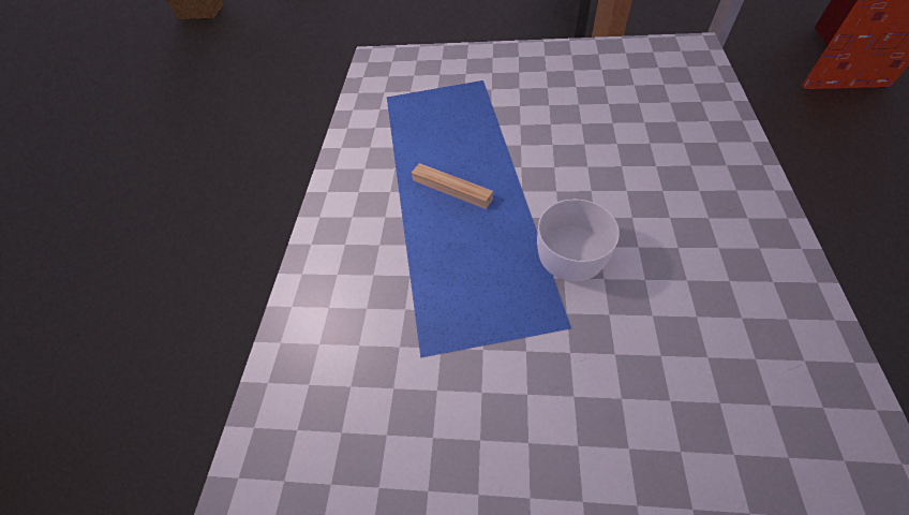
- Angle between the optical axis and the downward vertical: 34°
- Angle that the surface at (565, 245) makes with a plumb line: 90°
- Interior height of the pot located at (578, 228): 0.056 metres
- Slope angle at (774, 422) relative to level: 0°
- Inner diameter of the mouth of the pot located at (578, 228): 0.107 metres
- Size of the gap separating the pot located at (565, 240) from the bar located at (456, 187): 0.104 metres
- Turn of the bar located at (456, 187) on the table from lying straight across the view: 31°
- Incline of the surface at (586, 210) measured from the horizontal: 88°
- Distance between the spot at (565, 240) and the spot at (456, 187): 0.199 metres
